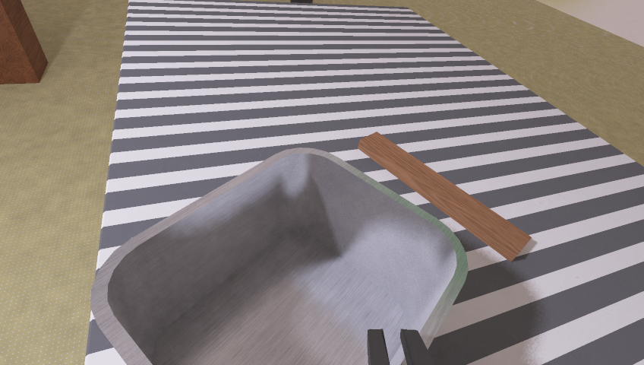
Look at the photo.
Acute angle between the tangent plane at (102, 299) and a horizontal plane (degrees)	0
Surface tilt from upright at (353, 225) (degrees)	0
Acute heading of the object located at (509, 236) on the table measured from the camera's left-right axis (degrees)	48
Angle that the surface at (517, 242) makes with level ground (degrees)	0
